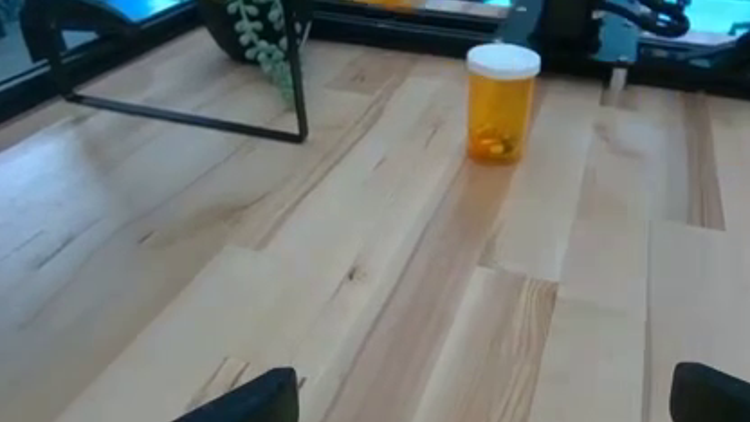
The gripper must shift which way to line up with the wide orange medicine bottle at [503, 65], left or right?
Right.
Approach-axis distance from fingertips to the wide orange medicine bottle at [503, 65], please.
28.3 cm.
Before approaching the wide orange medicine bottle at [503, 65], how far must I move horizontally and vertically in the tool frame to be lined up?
Right: 3.3 cm and up: 6.3 cm.
